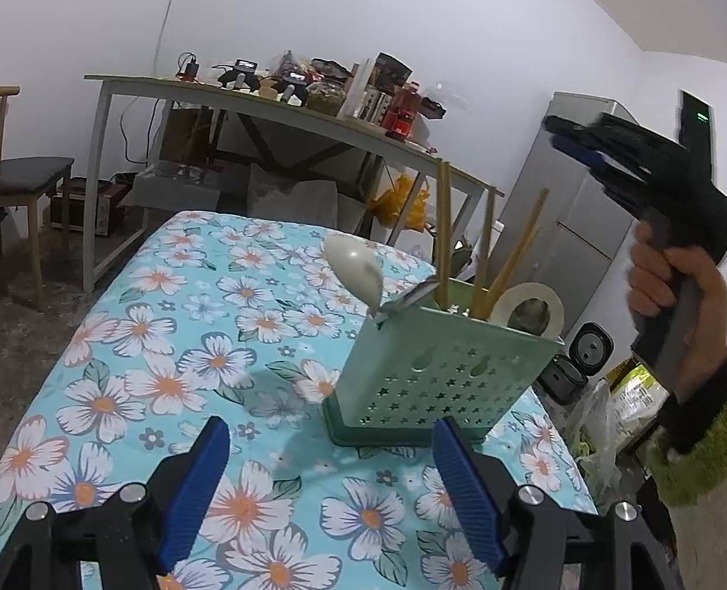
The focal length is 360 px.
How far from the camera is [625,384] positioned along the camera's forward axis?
4.342ft

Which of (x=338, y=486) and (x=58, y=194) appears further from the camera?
(x=58, y=194)

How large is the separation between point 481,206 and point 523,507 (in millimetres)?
2431

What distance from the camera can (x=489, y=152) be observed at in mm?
2176

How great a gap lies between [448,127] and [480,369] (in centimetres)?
217.7

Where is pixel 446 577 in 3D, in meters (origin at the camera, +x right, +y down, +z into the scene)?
(0.067, 0.199, 0.191)

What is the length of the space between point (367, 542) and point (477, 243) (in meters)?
2.41

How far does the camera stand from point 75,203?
3.783 feet

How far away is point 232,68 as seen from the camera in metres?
1.09

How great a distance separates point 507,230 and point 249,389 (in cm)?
230.9

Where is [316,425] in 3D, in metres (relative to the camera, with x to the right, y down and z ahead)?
(-0.038, 0.108, 0.280)

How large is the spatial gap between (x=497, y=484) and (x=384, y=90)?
1850 mm

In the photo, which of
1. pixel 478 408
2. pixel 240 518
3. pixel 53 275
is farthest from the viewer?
pixel 53 275

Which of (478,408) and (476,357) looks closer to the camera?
(476,357)

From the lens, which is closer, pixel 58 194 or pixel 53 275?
pixel 53 275

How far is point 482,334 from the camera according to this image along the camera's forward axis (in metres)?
0.25

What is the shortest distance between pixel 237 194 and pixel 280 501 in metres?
1.30

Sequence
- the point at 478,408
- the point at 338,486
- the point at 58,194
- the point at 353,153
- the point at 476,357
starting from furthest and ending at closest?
the point at 353,153, the point at 58,194, the point at 478,408, the point at 476,357, the point at 338,486

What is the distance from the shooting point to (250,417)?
25.8 centimetres

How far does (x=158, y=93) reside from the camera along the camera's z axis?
2.340 feet

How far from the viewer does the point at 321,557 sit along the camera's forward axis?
7.02 inches

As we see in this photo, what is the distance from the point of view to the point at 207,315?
1.130ft

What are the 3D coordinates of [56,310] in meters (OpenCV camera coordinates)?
(-0.970, 0.016, 0.822)
